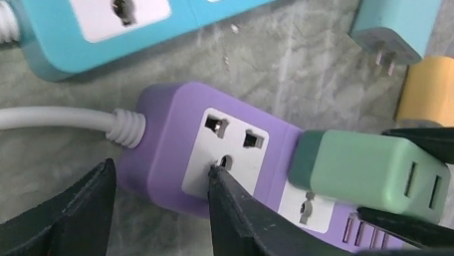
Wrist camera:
To get to the purple power strip in this view, which way must the orange block at 437,98 slide, left or right?
Left
Consider the purple power strip. Is the teal adapter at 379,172 to its right or its left in the image?
Right
Is the orange block at 437,98 closer to the camera than the teal adapter? Answer closer if so, farther if not.
Farther
I'm curious, is the teal adapter wider than 0.044 m? Answer yes or no.
No
